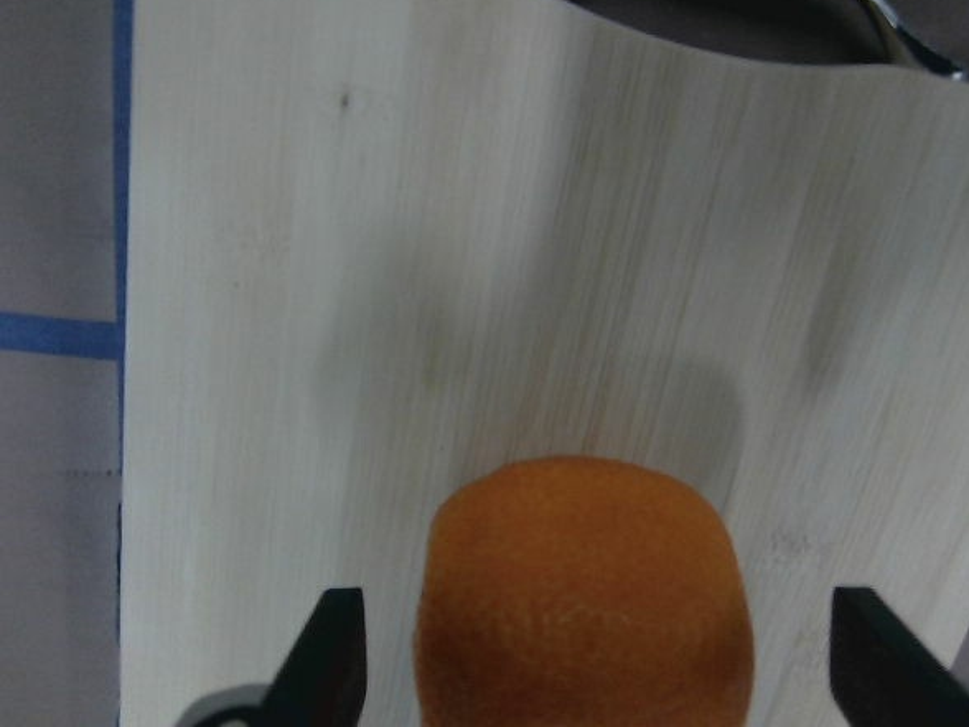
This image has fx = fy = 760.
Is the closest approach of the TCP's axis to the bamboo cutting board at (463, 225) within 0.042 metres?
A) No B) Yes
=> A) No
Is the orange less than 0.01 metres from the gripper's fingertips?
A) Yes B) No
=> B) No
